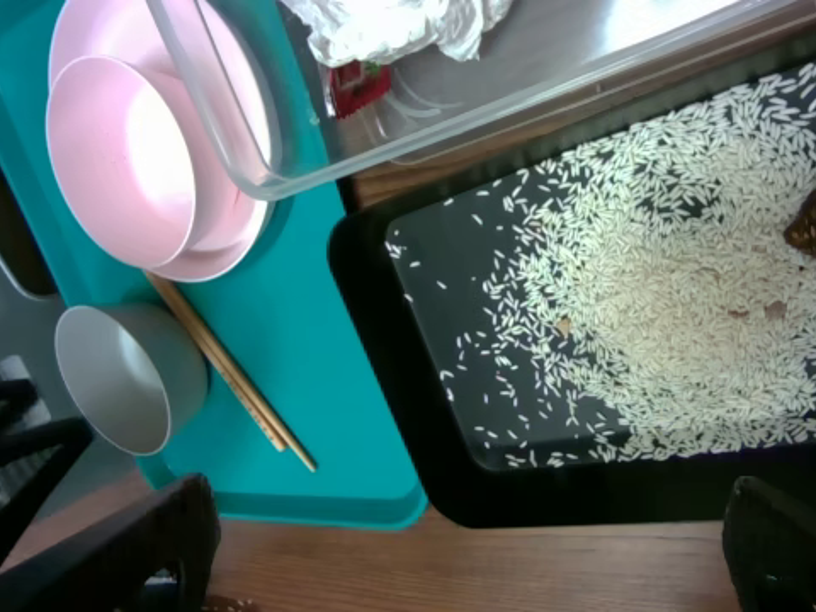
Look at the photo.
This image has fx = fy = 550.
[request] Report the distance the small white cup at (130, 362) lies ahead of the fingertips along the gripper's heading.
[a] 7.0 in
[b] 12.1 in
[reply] b
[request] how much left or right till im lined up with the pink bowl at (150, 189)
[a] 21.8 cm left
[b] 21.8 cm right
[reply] a
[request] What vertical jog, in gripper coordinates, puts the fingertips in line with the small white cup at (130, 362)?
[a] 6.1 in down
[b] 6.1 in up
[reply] a
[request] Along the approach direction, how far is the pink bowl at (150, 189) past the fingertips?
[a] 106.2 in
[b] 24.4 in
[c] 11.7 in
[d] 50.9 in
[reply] c
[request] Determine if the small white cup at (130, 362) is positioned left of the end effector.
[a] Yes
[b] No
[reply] a
